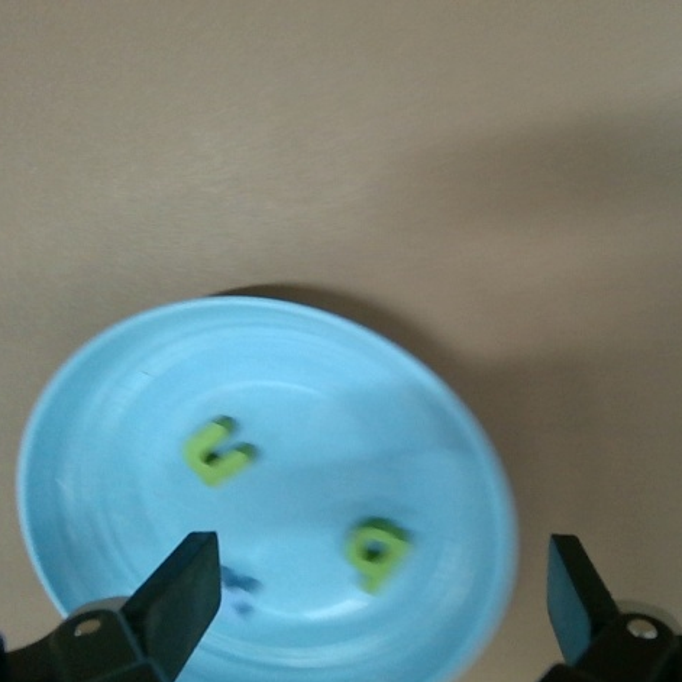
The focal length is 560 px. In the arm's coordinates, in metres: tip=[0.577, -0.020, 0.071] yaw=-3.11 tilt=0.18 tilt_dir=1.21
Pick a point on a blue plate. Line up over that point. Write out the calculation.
Blue plate: pixel (264, 423)
Spot straight below the gripper: (405, 460)
Gap right in the image ≈ -0.059 m
Gap up in the image ≈ 0.016 m
Image right, in the arm's axes = (cos(yaw), sin(yaw)) = (cos(-3.11), sin(-3.11)) = (-1.000, -0.032)
Image up, in the arm's axes = (-sin(yaw), cos(yaw)) = (0.032, -1.000)
Move = gap right * image right + gap up * image up = -0.059 * (-1.000, -0.032) + 0.016 * (0.032, -1.000) = (0.060, -0.014) m
Target = tip + move = (0.577, -0.020) + (0.060, -0.014) = (0.637, -0.034) m
Distance to move = sqrt(0.060^2 + (-0.014)^2) = 0.062 m
Lined up before the move (within 0.02 m)? 0.062 >= 0.02, so no
